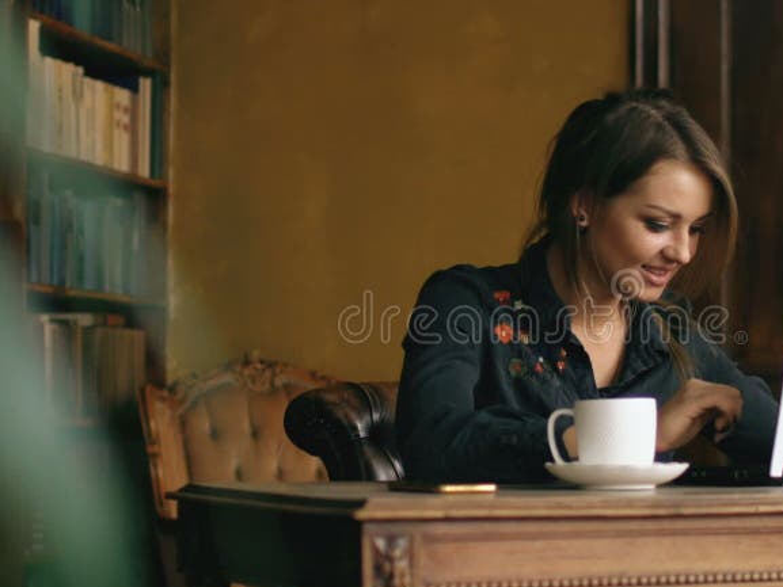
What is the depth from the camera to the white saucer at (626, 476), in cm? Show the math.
Edges: (547, 470), (687, 470)
Physical span parallel to the image plane ≈ 14.4 cm
Span in pixels = 687 − 547 = 140 px
Focal length ≈ 3430 px
Depth = focal length × physical span / span in pixels = 3430 × 14.4 / 140 = 352.8 cm
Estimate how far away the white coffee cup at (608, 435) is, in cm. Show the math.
Edges: (546, 431), (656, 431)
Physical span parallel to the image plane ≈ 11.4 cm
Span in pixels = 656 − 546 = 110 px
Depth = focal length × physical span / span in pixels = 3430 × 11.4 / 110 = 355.5 cm
